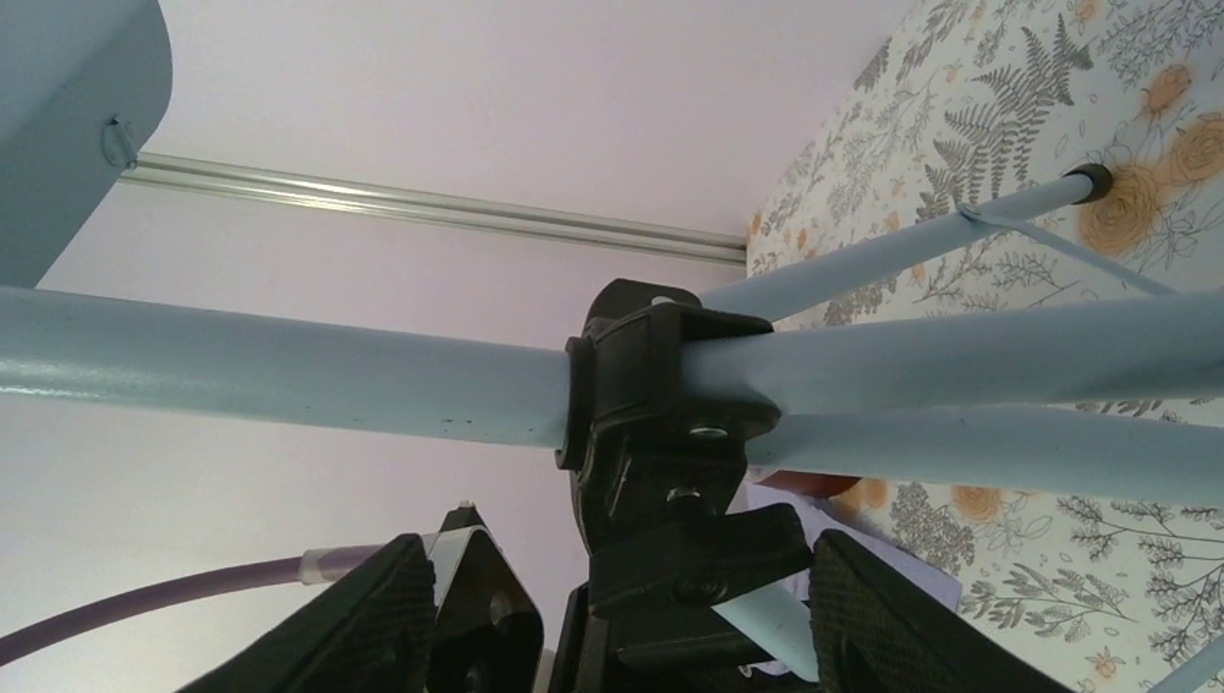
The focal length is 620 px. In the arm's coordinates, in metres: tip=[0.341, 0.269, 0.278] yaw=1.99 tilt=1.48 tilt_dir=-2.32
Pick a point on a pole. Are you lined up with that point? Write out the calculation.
Pole: pixel (91, 350)
Where the gripper would land if it went straight down: (704, 579)
Error right in the picture ≈ -0.001 m
Error up in the picture ≈ 0.030 m
Picture right, in the arm's axes = (cos(yaw), sin(yaw)) = (cos(1.99), sin(1.99)) = (-0.407, 0.913)
Picture up, in the arm's axes = (-sin(yaw), cos(yaw)) = (-0.913, -0.407)
Move = error right × picture right + error up × picture up = -0.001 × (-0.407, 0.913) + 0.030 × (-0.913, -0.407) = (-0.027, -0.013) m
New position = tip + move = (0.341, 0.269) + (-0.027, -0.013) = (0.314, 0.256) m
Distance to move = √((-0.027)² + (-0.013)²) = 0.030 m
Lined up (within 0.02 m)? 0.030 ≥ 0.02, so no
